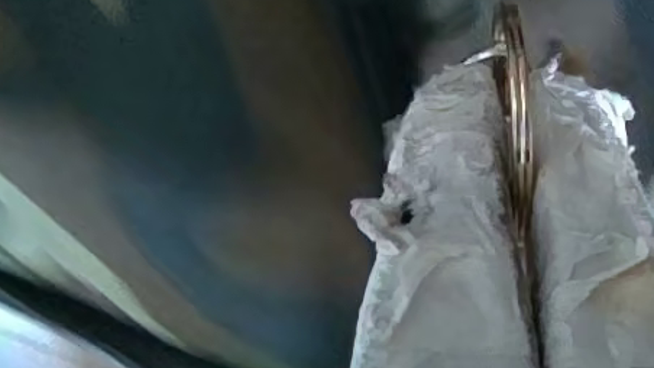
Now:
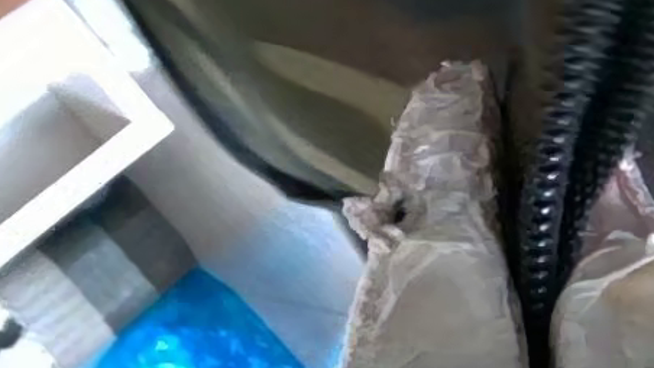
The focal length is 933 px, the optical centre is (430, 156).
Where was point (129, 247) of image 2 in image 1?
out of view
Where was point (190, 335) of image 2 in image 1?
out of view
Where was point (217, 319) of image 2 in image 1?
out of view
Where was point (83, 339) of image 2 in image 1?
out of view
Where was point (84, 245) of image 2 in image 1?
out of view
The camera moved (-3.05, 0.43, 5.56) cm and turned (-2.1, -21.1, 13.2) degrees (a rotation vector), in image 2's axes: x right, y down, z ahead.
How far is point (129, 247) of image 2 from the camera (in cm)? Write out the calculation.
Match in image 1: out of view, so can't triangulate
Estimated depth ≈ 177.3 cm
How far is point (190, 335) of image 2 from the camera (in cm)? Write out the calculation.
Match in image 1: out of view, so can't triangulate
Estimated depth ≈ 175.6 cm
